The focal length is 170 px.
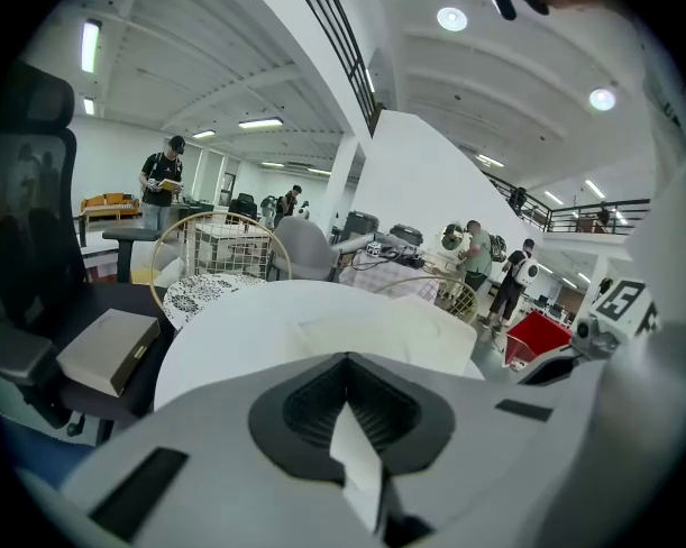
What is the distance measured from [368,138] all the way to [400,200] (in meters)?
1.523

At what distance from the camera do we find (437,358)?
0.166m

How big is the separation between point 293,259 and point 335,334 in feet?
3.058

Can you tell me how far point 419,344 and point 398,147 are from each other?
166.56 inches

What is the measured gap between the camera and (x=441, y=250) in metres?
3.209

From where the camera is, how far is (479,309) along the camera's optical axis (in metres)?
2.853

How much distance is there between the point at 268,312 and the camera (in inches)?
10.80

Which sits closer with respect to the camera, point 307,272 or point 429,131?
point 307,272

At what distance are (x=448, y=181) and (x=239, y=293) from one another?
412.7 centimetres

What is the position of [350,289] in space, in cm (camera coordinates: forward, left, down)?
(46.2, -2.1, 4.2)

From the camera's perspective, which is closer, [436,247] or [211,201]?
[436,247]

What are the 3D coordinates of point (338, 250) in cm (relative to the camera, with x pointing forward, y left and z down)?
(113.3, 3.1, -15.5)

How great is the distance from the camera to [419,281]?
1108mm

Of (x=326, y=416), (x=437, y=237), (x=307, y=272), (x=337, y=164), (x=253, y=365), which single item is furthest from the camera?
(x=437, y=237)

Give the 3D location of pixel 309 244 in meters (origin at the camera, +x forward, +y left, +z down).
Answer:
(0.965, 0.196, -0.173)

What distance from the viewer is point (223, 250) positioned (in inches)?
53.70

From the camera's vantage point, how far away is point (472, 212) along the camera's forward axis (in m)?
2.960

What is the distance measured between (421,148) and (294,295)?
4.202 metres

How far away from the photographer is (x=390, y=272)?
1173 mm

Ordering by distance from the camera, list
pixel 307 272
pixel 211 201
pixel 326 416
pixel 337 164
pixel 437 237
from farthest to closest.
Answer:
pixel 211 201
pixel 437 237
pixel 337 164
pixel 307 272
pixel 326 416

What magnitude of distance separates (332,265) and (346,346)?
1.003m

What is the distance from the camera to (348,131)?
7.909ft

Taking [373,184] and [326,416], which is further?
[373,184]
